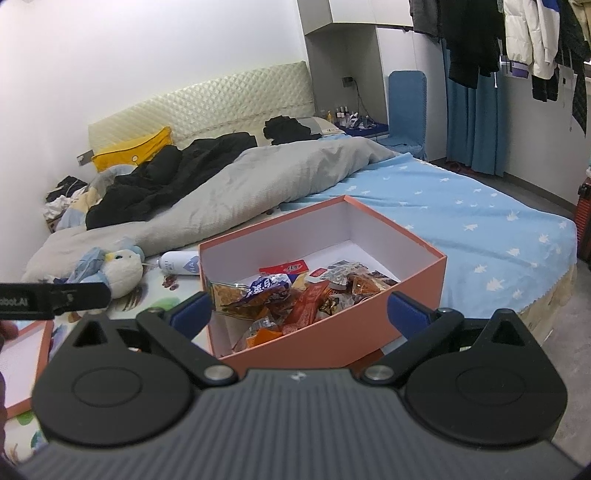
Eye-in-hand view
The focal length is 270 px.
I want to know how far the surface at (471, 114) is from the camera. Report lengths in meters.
1.866
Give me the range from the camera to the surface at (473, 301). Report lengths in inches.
15.5
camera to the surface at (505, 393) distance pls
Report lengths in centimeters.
3.9
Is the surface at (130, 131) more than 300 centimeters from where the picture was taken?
nope
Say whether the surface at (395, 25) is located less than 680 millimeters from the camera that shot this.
nope
